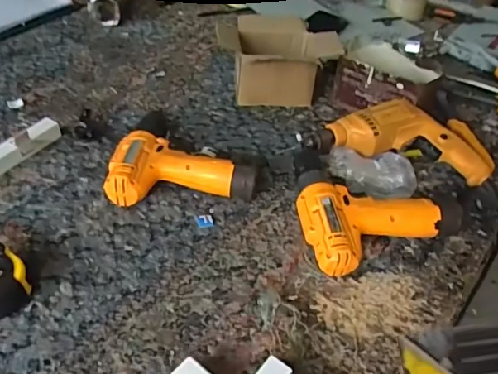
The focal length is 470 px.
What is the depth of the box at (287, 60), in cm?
83.0
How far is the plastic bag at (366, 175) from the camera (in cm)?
67.4
